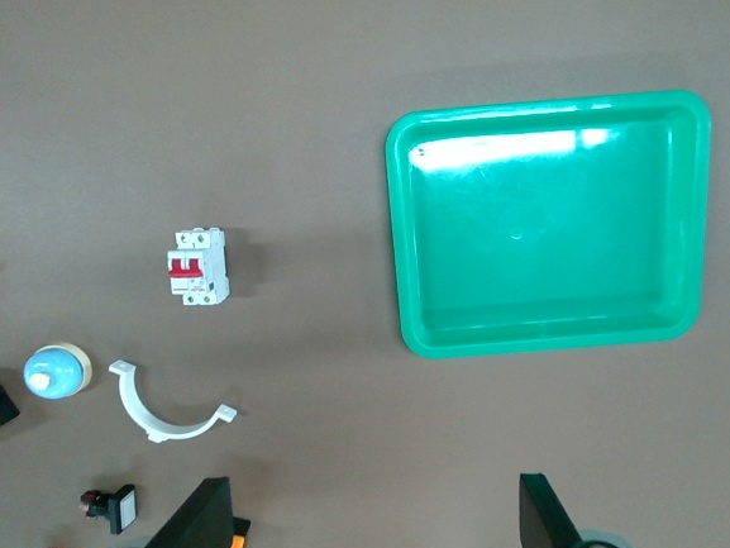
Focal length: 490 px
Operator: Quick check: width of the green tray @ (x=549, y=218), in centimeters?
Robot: It's about 33.7 cm across.
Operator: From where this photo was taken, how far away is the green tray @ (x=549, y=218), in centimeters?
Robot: Approximately 54.4 cm.
